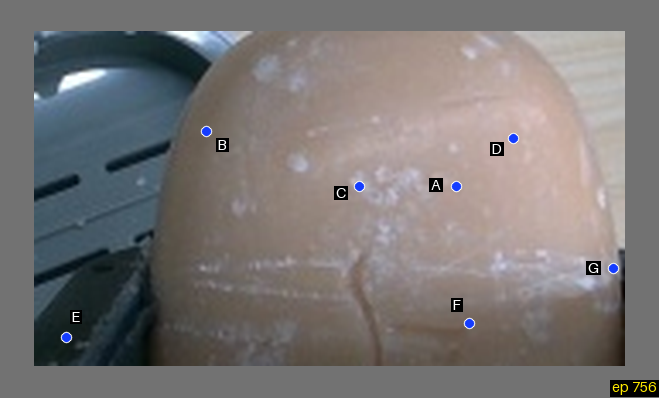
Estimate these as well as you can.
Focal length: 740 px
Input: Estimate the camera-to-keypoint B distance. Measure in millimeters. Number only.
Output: 86
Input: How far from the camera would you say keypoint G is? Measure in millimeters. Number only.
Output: 87
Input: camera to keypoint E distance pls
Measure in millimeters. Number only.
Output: 73
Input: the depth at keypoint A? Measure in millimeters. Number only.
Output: 81
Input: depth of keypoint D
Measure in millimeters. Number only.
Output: 84
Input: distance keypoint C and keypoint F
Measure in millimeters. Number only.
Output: 19
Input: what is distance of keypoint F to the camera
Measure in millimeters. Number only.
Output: 79
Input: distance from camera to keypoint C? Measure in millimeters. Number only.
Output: 80
